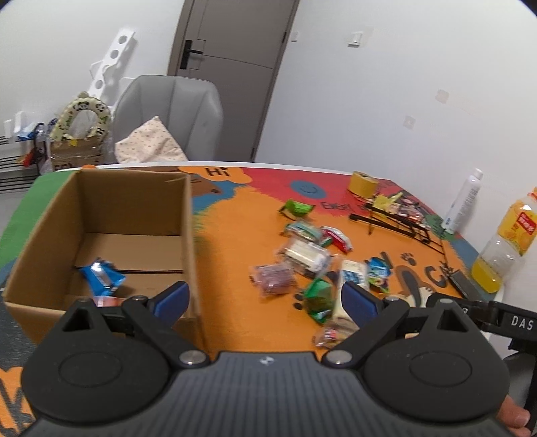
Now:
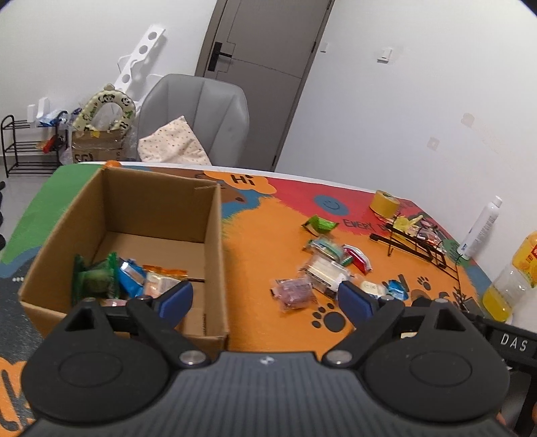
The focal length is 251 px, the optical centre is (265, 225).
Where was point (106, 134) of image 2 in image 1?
[83, 141]
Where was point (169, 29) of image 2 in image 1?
[139, 31]
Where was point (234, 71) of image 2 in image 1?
[205, 67]
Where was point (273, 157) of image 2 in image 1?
[251, 149]
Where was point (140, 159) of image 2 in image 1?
[117, 162]
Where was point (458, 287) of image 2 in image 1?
[445, 261]
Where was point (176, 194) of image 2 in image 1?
[148, 189]
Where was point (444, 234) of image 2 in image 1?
[426, 210]
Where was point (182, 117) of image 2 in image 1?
[156, 117]
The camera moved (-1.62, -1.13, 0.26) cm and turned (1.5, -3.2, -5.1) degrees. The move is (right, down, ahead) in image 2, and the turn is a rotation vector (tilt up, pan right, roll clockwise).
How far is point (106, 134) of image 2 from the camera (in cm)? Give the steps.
In image 1: (83, 141)
Lens distortion: too large to triangulate
Depth ≈ 132.0 cm
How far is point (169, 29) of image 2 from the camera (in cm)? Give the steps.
In image 1: (139, 31)
Lens distortion: too large to triangulate
Depth ≈ 127.6 cm
